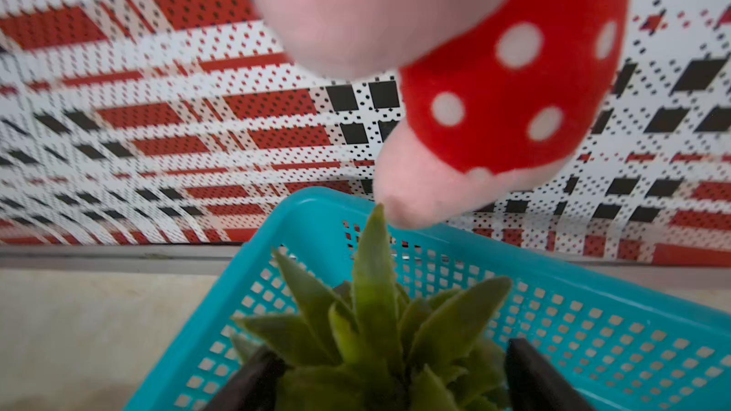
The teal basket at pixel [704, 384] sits 21.5 centimeters from the gripper's fingertips.
